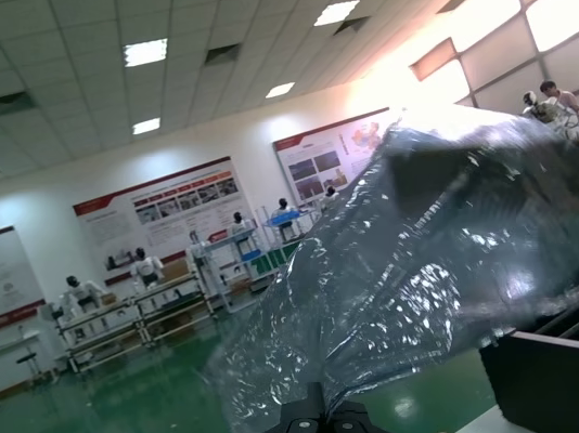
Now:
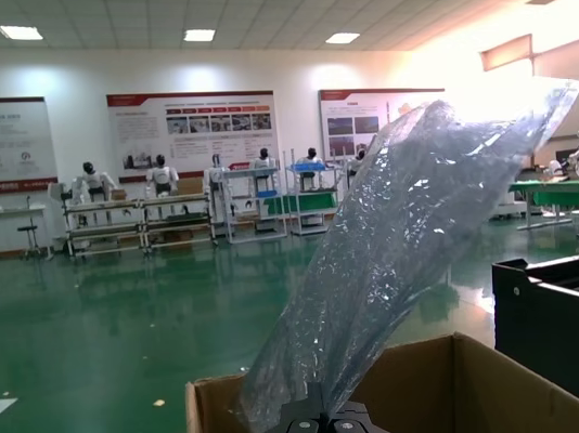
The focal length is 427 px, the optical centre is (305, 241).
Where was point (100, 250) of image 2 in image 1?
[104, 358]
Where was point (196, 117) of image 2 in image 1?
[164, 201]
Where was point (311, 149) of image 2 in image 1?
[282, 200]
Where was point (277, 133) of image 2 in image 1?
[244, 194]
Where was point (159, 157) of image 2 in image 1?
[139, 250]
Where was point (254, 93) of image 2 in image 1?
[212, 163]
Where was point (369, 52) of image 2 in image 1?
[308, 95]
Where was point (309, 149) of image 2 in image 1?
[280, 200]
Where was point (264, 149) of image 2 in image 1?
[236, 213]
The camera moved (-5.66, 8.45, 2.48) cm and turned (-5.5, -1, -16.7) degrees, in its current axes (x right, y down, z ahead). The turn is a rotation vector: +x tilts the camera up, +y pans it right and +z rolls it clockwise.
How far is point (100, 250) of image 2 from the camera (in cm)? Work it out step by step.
In image 1: (104, 358)
Lens distortion: small
Corrected for the turn = (104, 358) rotated by (5.5, 1, 16.7) degrees = (97, 255)
Shift in y = 255 − 250 = 5 px, too small to triangulate
Depth by eye ≈ 608.7 cm
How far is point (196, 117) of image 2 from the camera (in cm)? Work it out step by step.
In image 1: (164, 201)
Lens distortion: small
Corrected for the turn = (164, 201) rotated by (5.5, 1, 16.7) degrees = (193, 122)
Shift in y = 122 − 117 = 5 px, too small to triangulate
Depth by eye ≈ 715.1 cm
